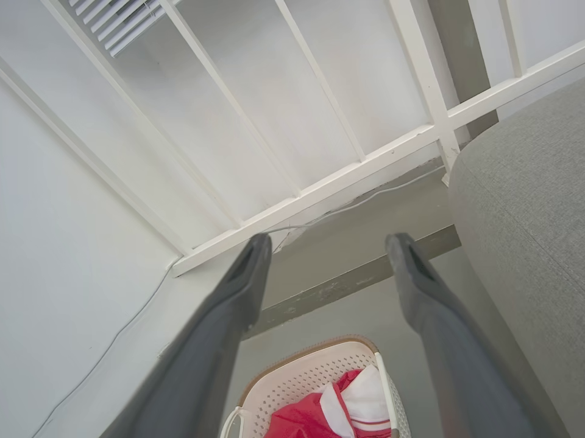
Does the camera see the laundry basket at (301, 379) at a greater distance than point (517, 291)? Answer yes or no.

yes

what depth is point (314, 176) at
A rough figure will do. Reply in plain English.

105 centimeters, roughly.

Guess how far point (266, 72) is from the lens. A rough figure will do. Reply in plain English.

89 centimeters, roughly.

Estimate the distance from the camera to point (341, 305). A rough figure will do. Reply in plain English.

It's 77 centimeters away.

How far from the camera would you say point (552, 305) is? A rough figure will do. Reply in plain English.

Roughly 22 centimeters from the viewpoint.

From this vantage point, how far off is point (315, 220)? A rough figure will do. Reply in plain English.

That's 106 centimeters.

